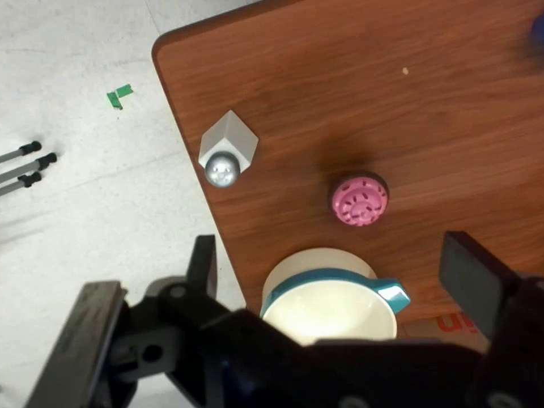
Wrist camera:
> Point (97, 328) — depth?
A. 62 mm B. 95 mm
B.
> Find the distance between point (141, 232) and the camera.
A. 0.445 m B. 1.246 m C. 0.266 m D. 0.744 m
B.
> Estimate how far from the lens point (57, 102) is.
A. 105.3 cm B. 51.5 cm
A.
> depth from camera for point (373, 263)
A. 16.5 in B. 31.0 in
A.
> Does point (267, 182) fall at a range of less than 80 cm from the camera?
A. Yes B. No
A.
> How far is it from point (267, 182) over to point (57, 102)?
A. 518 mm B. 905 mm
B.
